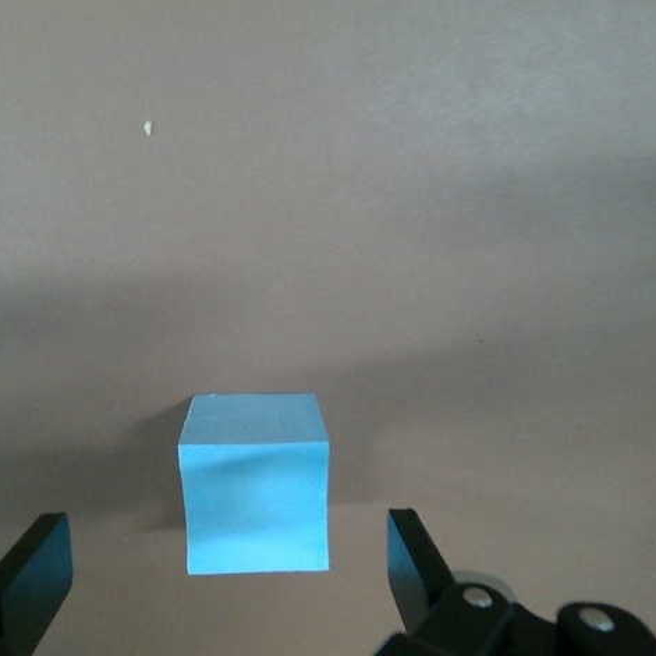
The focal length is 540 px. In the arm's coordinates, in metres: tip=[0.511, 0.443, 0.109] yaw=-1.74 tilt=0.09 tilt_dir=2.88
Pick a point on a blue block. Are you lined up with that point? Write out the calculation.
Blue block: pixel (254, 482)
Where the gripper would land: (236, 455)
Offset right in the image ≈ 0.006 m
Offset up in the image ≈ -0.012 m
Image right, in the arm's axes = (cos(yaw), sin(yaw)) = (cos(-1.74), sin(-1.74)) = (-0.168, -0.986)
Image up, in the arm's axes = (-sin(yaw), cos(yaw)) = (0.986, -0.168)
Move = offset right · image right + offset up · image up = 0.006 · (-0.168, -0.986) + (-0.012) · (0.986, -0.168) = (-0.013, -0.004) m
Target = tip + move = (0.511, 0.443) + (-0.013, -0.004) = (0.498, 0.439) m
Length of the move = √((-0.013)² + (-0.004)²) = 0.014 m
Lined up (within 0.02 m)? 0.014 < 0.02, so yes
